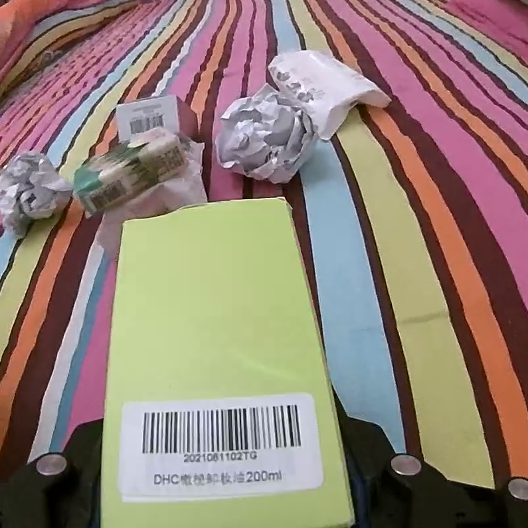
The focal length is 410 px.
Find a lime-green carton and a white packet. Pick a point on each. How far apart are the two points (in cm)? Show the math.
Lime-green carton: pixel (216, 352), depth ≈ 9.2 cm
White packet: pixel (317, 87), depth ≈ 30.9 cm
Offset across the image ≈ 19.8 cm
Depth offset = 30.9 − 9.2 = 21.7 cm
Total distance = √(offset across the image² + depth offset²) = √(19.8² + 21.7²) = 29.4 cm
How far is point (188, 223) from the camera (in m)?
0.118
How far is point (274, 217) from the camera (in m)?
0.117
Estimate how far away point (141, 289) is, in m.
0.105
